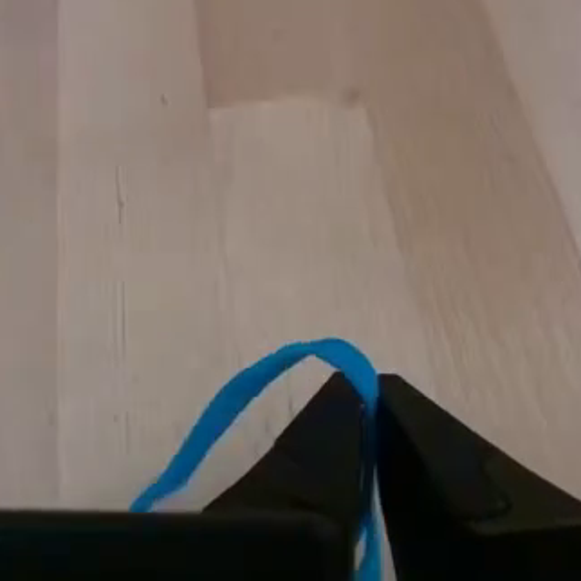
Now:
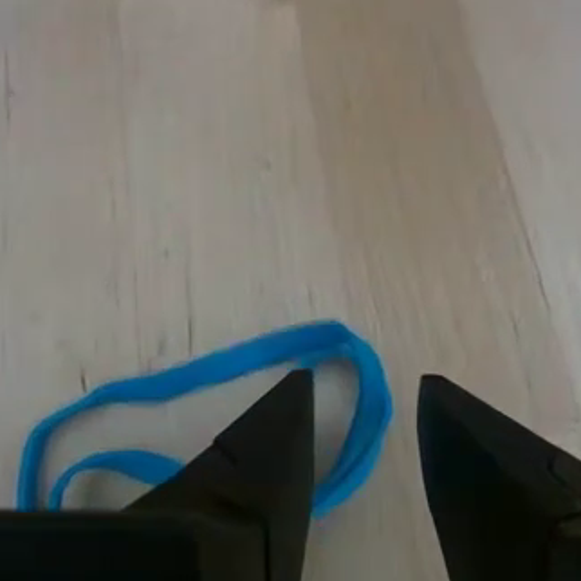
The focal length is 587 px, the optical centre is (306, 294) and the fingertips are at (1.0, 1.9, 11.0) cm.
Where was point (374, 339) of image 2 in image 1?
[460, 410]
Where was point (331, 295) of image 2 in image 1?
[418, 368]
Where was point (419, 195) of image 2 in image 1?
[494, 273]
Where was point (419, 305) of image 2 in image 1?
[502, 378]
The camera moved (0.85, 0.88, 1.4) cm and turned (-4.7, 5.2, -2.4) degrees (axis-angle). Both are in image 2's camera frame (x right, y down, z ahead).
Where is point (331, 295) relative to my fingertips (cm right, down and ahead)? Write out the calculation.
Match in image 1: (418, 368)
Lens distortion: small
With the camera's turn undone = (418, 368) rotated by (4.7, -5.2, 2.4) degrees = (361, 322)
Parallax in x = 361 − 331 = 30 px
Pixels from centre = 361 − 306 = 55 px
Depth = (focal length × move right − pixels from centre × move ahead) ÷ parallax = (587 × 0.85 − 55 × 1.4) ÷ 30 = (498.95 − 77) ÷ 30 = 421.95 ÷ 30 = 14.1 cm
Right of the camera = (x − centre x) × depth ÷ focal length = (331 − 306) × 14.1 ÷ 587 = 0.6 cm
Down from the camera = (y − centre y) × depth ÷ focal length = (295 − 294) × 14.1 ÷ 587 = 0.0 cm
From the fingertips = (right, down, depth) − fingertips = (0.6, 0.0, 14.1) − (1.0, 1.9, 11.0) = (-0.4, -1.9, 3.1) cm
Between the fingers? no
